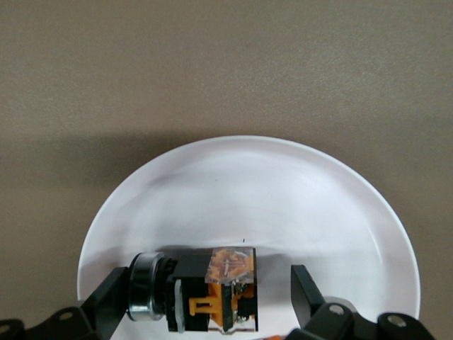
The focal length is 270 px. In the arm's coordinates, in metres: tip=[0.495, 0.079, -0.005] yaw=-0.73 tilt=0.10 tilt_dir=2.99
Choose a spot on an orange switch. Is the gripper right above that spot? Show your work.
Orange switch: pixel (210, 290)
Spot straight below the gripper: (209, 270)
Error right in the image ≈ 0.005 m
Error up in the image ≈ 0.008 m, ignoring height (the point only appears below the landing spot because of the viewpoint)
Image right, in the arm's axes = (cos(yaw), sin(yaw)) = (cos(-0.73), sin(-0.73)) = (0.745, -0.667)
Image up, in the arm's axes = (-sin(yaw), cos(yaw)) = (0.667, 0.745)
Move = error right × image right + error up × image up = 0.005 × (0.745, -0.667) + 0.008 × (0.667, 0.745) = (0.009, 0.003) m
New position = tip + move = (0.495, 0.079) + (0.009, 0.003) = (0.504, 0.082) m
Length of the move = √(0.009² + 0.003²) = 0.009 m
Lined up (within 0.02 m)? 0.009 < 0.02, so yes
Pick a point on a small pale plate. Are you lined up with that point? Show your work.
Small pale plate: pixel (283, 199)
Spot straight below the gripper: (209, 270)
Error right in the image ≈ 0.042 m
Error up in the image ≈ 0.046 m
Image right, in the arm's axes = (cos(yaw), sin(yaw)) = (cos(-0.73), sin(-0.73)) = (0.745, -0.667)
Image up, in the arm's axes = (-sin(yaw), cos(yaw)) = (0.667, 0.745)
Move = error right × image right + error up × image up = 0.042 × (0.745, -0.667) + 0.046 × (0.667, 0.745) = (0.062, 0.006) m
New position = tip + move = (0.495, 0.079) + (0.062, 0.006) = (0.557, 0.085) m
Length of the move = √(0.062² + 0.006²) = 0.062 m
Lined up (within 0.02 m)? 0.062 ≥ 0.02, so no
